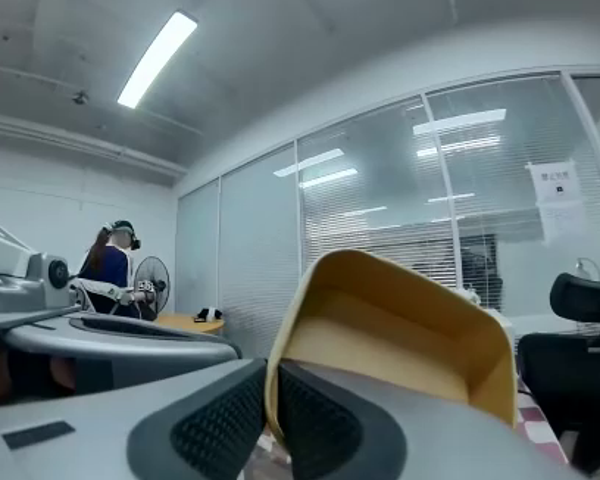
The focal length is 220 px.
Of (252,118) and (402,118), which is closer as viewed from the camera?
(402,118)

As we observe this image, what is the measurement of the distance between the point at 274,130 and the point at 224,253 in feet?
4.724

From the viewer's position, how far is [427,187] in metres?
1.331

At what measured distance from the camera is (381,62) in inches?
63.11

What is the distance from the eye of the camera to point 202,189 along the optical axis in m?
2.834

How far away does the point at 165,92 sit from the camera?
242.6cm

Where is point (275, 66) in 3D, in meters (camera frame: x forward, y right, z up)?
(2.311, -0.250, 2.098)

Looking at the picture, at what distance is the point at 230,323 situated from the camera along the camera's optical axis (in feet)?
7.085

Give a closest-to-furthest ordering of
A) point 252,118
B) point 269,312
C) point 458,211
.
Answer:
point 458,211 → point 269,312 → point 252,118

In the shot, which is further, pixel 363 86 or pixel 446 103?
pixel 363 86

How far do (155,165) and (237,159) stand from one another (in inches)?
60.03

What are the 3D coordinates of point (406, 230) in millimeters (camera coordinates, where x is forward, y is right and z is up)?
(1375, 687, 65)

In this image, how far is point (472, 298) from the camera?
2.810ft

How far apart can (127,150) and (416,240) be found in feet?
11.346

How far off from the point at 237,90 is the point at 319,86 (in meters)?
1.388

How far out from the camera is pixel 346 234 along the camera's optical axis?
1609mm

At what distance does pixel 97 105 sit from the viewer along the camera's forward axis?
2.123 m

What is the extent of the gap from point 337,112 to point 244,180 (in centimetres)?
116.8

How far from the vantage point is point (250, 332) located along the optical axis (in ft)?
6.488

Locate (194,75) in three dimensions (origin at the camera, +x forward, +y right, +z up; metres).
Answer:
(2.316, -1.299, 2.145)

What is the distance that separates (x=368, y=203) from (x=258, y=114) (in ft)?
5.798

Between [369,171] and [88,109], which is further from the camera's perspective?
[88,109]

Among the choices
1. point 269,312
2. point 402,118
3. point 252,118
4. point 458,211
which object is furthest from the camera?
point 252,118
